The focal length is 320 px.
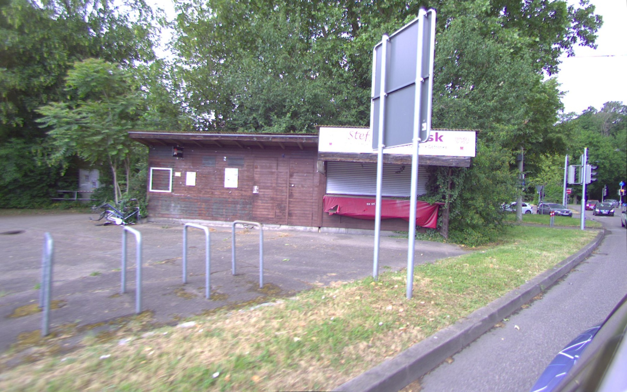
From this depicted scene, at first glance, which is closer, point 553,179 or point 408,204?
point 408,204

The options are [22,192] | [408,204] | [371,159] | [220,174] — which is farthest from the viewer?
[22,192]

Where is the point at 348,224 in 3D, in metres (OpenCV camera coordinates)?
(1.18, 0.94, 9.85)

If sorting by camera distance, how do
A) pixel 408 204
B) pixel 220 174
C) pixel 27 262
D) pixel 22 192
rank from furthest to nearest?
pixel 22 192 > pixel 220 174 > pixel 408 204 > pixel 27 262

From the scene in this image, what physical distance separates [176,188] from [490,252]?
9257 millimetres

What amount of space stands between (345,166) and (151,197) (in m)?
6.44

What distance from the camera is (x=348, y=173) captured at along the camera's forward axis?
992 centimetres

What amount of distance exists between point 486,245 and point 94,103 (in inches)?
499

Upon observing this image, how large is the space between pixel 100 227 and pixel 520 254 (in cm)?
1131

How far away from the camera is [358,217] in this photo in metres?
9.78

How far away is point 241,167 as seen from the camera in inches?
408

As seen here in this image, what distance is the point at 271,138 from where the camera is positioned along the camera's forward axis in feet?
30.8

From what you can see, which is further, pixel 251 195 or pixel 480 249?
pixel 251 195

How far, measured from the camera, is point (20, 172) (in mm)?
15488

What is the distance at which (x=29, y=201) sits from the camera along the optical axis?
16.2 meters

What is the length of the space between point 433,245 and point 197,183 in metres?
7.35

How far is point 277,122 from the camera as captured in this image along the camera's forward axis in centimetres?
1199

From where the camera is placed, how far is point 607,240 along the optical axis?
12471mm

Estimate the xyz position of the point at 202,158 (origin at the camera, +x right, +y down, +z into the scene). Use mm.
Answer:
(-3466, -1056, 10522)

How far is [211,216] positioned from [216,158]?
180 cm

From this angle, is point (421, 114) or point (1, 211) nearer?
point (421, 114)

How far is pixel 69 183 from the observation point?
57.0 feet

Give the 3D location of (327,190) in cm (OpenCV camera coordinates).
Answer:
(57, -4, 1000)
